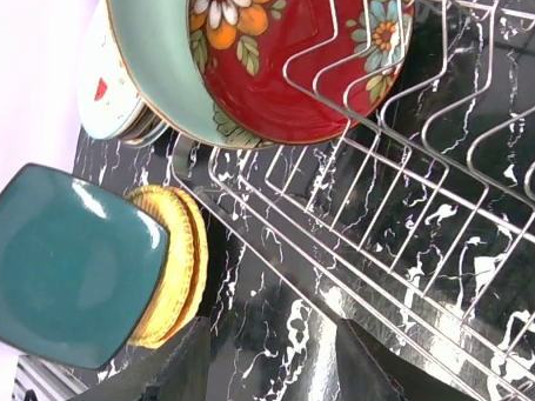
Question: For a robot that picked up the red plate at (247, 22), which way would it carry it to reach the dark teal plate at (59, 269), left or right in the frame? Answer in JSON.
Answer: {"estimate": "left"}

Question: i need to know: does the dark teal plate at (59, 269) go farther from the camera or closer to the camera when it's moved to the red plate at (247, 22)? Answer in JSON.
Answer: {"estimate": "closer"}

